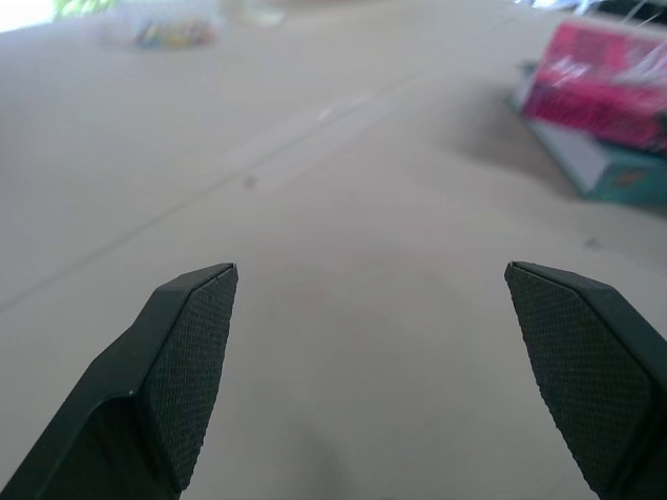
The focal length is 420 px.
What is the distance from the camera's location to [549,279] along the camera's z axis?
0.08 meters

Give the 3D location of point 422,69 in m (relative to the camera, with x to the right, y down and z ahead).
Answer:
(0.087, -0.175, 0.399)

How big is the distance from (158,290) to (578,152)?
28.1 centimetres

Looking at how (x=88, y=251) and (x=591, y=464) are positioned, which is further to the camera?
(x=88, y=251)

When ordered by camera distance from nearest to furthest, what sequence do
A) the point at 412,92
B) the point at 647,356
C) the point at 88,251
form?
the point at 647,356 → the point at 88,251 → the point at 412,92

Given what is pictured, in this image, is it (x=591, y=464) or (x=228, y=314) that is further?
(x=228, y=314)

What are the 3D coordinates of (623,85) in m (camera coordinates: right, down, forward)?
(0.187, -0.106, 0.263)

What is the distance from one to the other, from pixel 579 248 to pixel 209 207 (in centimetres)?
20.6

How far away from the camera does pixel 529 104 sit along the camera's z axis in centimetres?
26.7

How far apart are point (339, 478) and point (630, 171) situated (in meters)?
0.25

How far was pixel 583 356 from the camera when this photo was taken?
0.07 meters

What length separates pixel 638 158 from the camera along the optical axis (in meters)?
0.24

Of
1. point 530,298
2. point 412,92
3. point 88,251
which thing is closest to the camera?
point 530,298

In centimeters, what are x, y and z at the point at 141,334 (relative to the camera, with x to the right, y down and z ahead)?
(-3.0, 1.3, 6.5)

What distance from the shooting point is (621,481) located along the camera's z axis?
0.207 feet

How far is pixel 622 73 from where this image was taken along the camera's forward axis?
0.28 meters

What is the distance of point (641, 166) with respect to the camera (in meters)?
0.24

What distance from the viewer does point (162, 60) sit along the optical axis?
0.38m

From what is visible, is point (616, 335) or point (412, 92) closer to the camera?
point (616, 335)

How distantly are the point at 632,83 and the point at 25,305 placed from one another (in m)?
0.37

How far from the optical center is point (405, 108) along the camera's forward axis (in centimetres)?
33.7

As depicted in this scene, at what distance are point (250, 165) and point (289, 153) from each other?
0.03 metres
